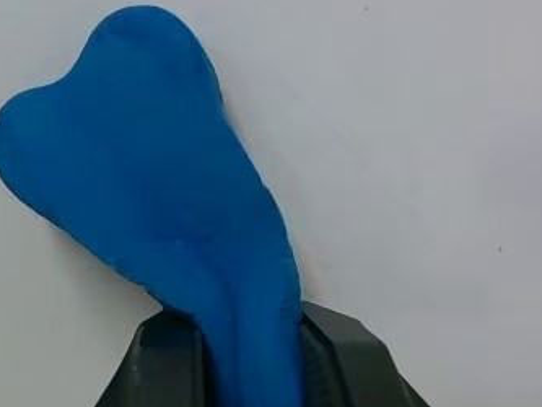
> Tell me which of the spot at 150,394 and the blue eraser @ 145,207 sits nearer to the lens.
the spot at 150,394
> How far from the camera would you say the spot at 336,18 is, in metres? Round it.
0.10 metres
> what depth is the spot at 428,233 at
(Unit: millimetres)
110 millimetres
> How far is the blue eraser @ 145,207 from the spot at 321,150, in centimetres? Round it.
3 centimetres
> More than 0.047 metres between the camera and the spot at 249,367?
yep
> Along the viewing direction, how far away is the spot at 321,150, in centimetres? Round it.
11 centimetres
